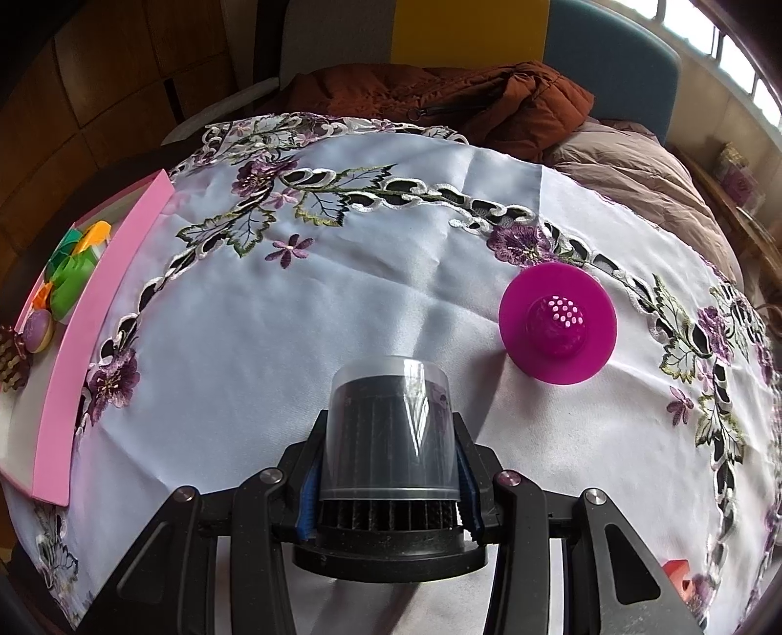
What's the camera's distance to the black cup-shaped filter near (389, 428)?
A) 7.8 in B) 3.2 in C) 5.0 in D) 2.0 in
B) 3.2 in
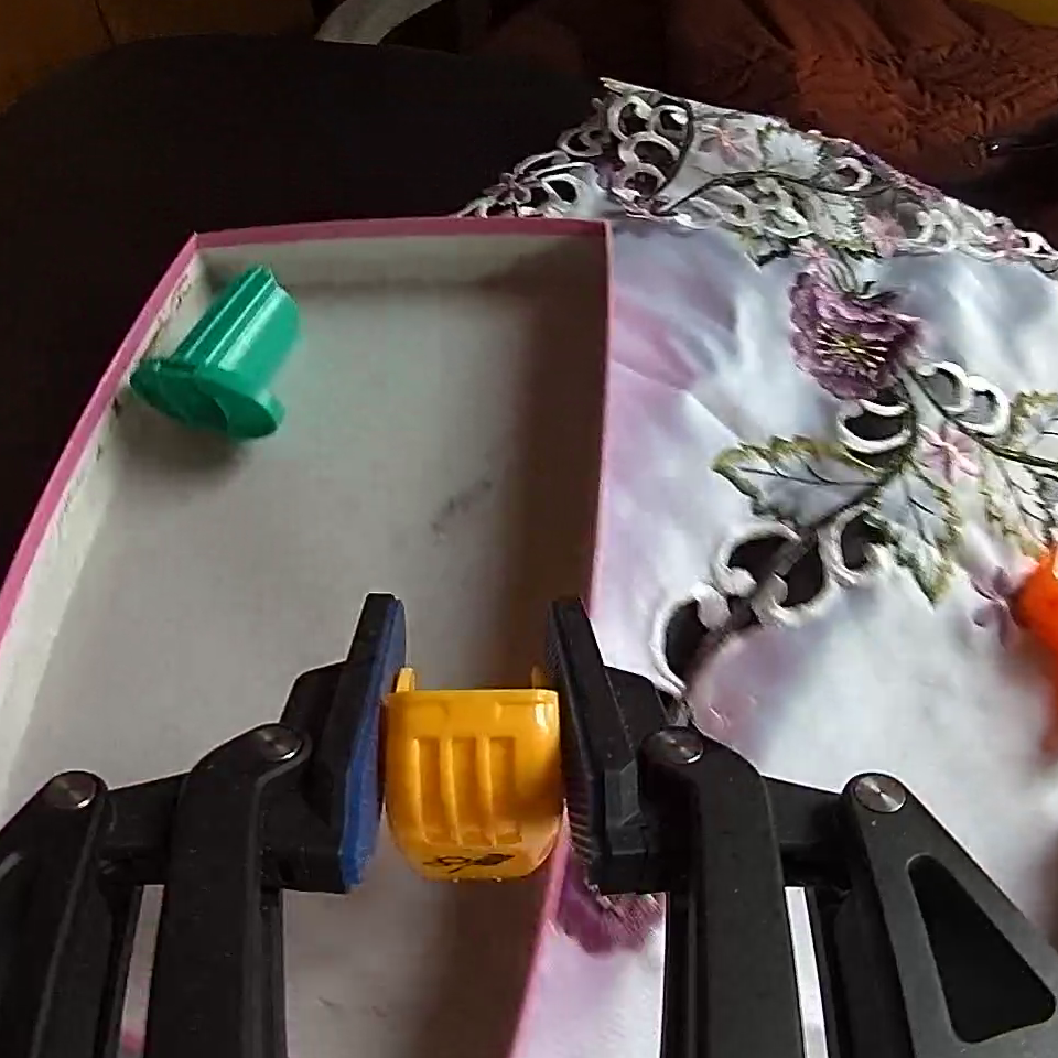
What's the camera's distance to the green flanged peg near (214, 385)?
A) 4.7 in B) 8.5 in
B) 8.5 in
